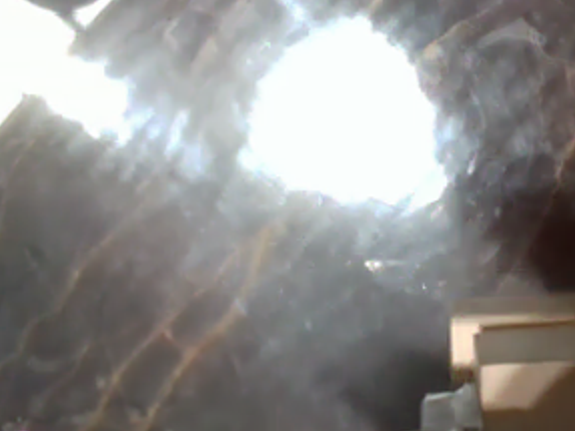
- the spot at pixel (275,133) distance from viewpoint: 12.1 inches
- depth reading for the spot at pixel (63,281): 12.5 inches
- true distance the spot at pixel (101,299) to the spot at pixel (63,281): 0.5 inches
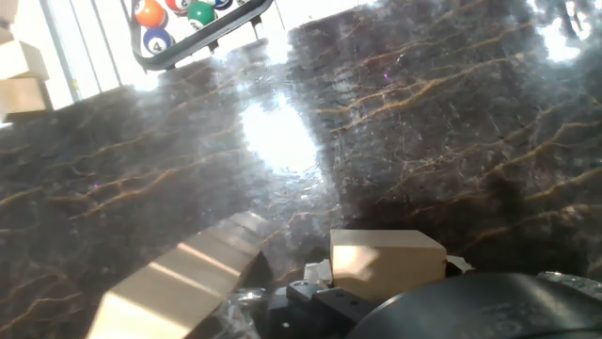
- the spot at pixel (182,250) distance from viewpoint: 11.7 inches
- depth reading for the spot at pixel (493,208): 15.4 inches
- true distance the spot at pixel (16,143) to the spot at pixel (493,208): 17.6 inches
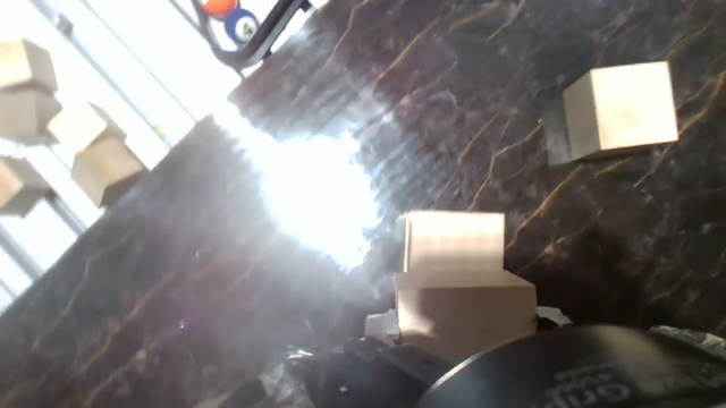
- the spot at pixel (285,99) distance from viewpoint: 14.6 inches
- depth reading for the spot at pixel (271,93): 14.6 inches
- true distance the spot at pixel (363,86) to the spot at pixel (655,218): 8.9 inches
